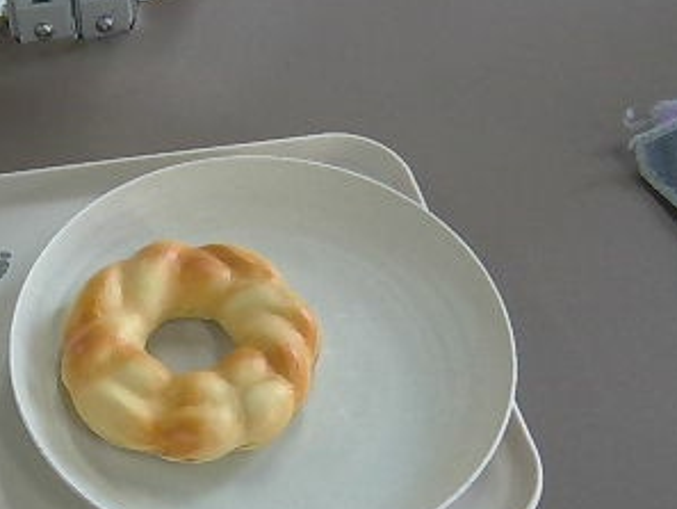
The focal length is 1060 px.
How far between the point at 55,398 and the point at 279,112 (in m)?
0.210

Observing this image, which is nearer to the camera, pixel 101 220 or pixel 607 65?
pixel 101 220

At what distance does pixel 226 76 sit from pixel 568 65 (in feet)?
0.603

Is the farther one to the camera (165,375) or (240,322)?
(240,322)

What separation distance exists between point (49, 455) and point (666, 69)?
40.0 centimetres

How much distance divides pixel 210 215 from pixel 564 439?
18.0 centimetres

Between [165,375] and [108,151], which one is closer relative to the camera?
[165,375]

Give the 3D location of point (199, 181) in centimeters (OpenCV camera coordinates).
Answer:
(-6.3, -3.3, 48.1)

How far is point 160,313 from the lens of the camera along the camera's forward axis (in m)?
0.433

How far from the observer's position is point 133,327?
0.418 meters

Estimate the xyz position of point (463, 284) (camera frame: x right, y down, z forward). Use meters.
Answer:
(0.052, 0.013, 0.460)

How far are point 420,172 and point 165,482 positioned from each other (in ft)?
0.707

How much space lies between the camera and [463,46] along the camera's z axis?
604 mm

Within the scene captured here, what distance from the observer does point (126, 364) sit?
401 millimetres

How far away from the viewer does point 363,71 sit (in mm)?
582

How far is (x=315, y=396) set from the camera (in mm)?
433

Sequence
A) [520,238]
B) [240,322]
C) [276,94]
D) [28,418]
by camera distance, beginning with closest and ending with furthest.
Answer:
[28,418], [240,322], [520,238], [276,94]

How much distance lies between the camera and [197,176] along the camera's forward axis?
1.578 ft

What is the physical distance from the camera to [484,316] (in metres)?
0.451

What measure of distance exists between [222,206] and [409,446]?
0.464 feet

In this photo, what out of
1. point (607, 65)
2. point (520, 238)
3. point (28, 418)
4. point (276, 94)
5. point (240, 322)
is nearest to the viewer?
point (28, 418)

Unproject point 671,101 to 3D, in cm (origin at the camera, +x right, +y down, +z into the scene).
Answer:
(16.8, -7.7, 58.1)

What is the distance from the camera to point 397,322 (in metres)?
0.460
